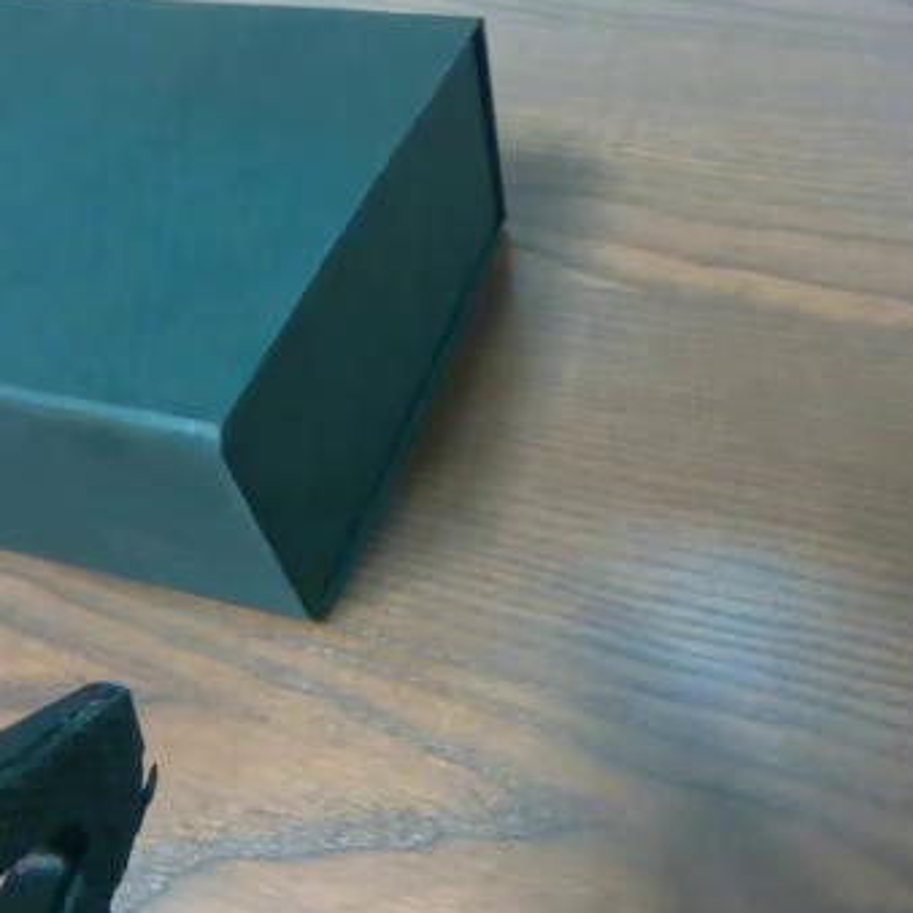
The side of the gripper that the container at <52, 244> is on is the left.
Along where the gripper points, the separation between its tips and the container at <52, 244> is 14.4 centimetres.
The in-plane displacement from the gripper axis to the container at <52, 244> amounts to 12.6 centimetres to the left and 2.2 centimetres up.
